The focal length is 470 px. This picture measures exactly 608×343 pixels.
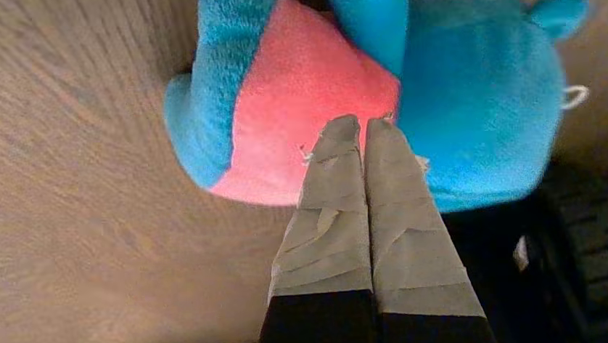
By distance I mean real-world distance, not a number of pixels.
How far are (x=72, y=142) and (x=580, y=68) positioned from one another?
326 millimetres

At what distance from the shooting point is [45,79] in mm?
197

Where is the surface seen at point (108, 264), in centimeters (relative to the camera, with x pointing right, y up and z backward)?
(-16.6, -7.9, -40.6)

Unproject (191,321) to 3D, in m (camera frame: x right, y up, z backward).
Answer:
(-0.159, -0.212, -0.678)

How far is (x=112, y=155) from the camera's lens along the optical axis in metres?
0.260

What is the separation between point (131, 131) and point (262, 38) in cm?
13.3

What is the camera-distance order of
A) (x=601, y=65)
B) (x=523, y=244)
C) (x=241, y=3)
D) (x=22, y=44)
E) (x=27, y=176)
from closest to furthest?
(x=241, y=3)
(x=22, y=44)
(x=27, y=176)
(x=601, y=65)
(x=523, y=244)

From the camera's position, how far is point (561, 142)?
1.428 feet

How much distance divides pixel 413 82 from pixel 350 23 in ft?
0.113

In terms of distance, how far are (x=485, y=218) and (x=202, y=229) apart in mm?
268

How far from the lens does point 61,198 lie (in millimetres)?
287

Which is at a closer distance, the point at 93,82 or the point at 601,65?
the point at 93,82

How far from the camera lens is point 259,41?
140 millimetres

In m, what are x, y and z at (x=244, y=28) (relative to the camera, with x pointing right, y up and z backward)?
(-0.018, 0.042, -0.139)

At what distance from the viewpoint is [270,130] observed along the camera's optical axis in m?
0.144

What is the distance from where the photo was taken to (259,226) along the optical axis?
41.0 centimetres

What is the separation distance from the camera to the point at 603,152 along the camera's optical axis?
49.0cm

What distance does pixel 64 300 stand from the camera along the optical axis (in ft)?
1.494

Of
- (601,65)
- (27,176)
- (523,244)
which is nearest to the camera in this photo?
(27,176)

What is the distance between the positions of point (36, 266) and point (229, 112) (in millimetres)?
303

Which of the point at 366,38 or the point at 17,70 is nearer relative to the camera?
the point at 366,38

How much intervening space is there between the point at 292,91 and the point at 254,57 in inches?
0.59

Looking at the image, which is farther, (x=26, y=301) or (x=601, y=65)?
(x=26, y=301)
